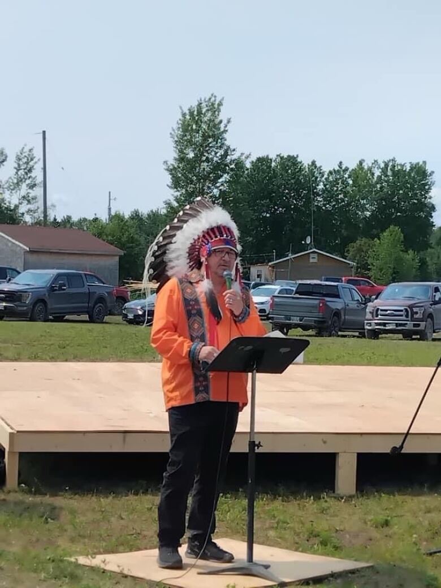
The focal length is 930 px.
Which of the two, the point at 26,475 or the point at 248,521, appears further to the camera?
the point at 26,475

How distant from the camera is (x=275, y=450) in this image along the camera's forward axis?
19.4 ft

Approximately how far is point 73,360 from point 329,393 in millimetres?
5915

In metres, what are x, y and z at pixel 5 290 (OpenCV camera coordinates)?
(-5.29, -0.08, 22.78)

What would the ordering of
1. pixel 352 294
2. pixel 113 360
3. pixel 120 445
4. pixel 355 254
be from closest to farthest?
pixel 120 445, pixel 113 360, pixel 352 294, pixel 355 254

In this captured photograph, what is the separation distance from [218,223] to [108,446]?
2.00 meters

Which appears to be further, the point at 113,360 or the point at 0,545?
the point at 113,360

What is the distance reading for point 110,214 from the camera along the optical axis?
75625mm

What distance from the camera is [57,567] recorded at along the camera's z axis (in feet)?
14.3

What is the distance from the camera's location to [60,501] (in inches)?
226

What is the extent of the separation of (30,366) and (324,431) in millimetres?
4443

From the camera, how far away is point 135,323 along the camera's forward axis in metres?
24.3

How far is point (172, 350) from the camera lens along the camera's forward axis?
4.23 metres

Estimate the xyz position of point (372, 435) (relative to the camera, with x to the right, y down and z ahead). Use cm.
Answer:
(99, 92, 602)

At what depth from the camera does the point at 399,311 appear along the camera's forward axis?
21.8m

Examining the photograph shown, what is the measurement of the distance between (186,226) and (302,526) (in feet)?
6.56

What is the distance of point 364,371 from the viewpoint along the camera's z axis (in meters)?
10.1

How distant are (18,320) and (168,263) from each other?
62.4 ft

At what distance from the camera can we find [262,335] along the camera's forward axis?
4418mm

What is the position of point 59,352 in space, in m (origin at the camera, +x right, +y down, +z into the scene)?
(-2.48, 0.90, 14.29)

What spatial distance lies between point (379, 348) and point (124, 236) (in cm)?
3972

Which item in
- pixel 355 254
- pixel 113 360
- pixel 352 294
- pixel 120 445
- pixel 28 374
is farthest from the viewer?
pixel 355 254

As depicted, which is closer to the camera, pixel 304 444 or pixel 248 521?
pixel 248 521
